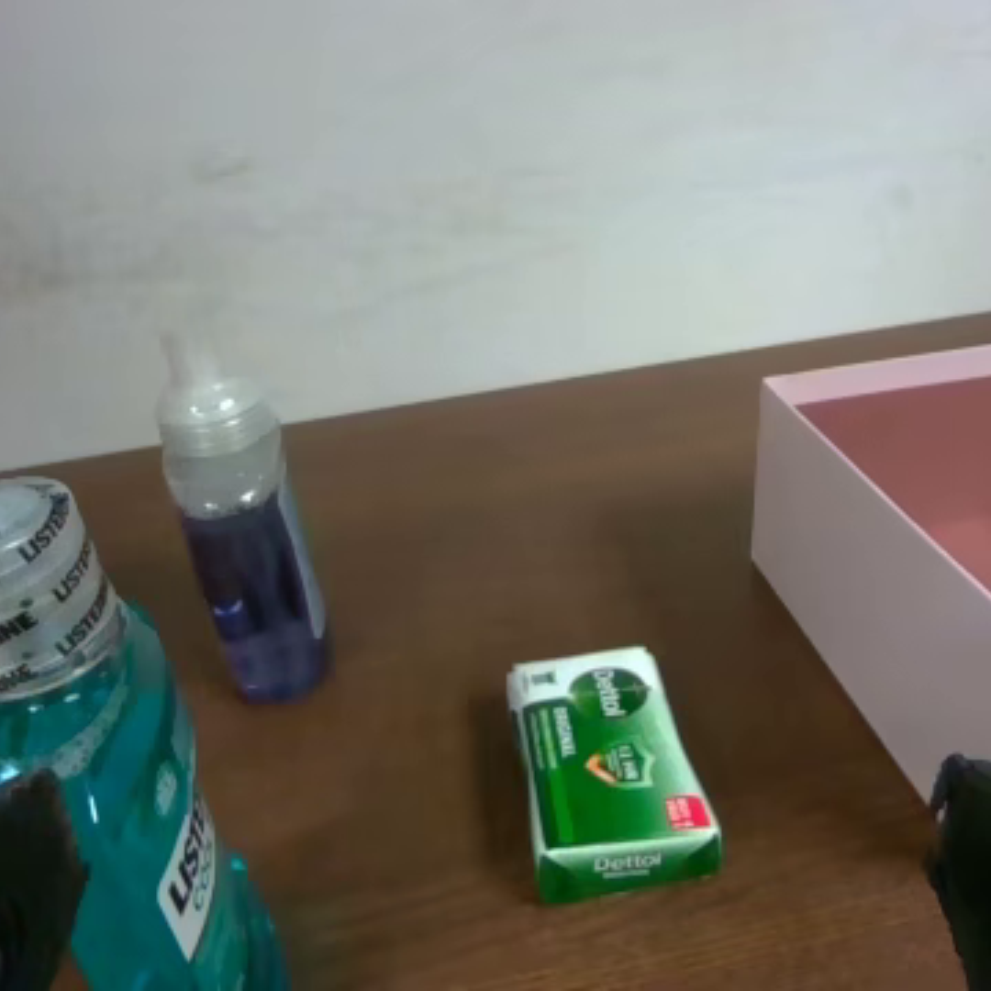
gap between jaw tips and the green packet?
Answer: Distance from the fingertips to the green packet: 188mm.
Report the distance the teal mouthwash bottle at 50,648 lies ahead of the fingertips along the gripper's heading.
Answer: Along where the gripper points, the separation between its tips and the teal mouthwash bottle at 50,648 is 64mm.
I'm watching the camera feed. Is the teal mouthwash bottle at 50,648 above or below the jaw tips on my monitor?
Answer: The teal mouthwash bottle at 50,648 appears above the jaw tips in the image.
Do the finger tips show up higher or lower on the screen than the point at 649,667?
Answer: The finger tips are lower in the photo.
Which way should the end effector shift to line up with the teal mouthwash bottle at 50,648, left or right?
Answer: Measured against the claw, the teal mouthwash bottle at 50,648 lies left.
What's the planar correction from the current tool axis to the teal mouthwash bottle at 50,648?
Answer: To line the gripper up with the teal mouthwash bottle at 50,648 in its own frame, it should move 85mm to the left and 25mm down.
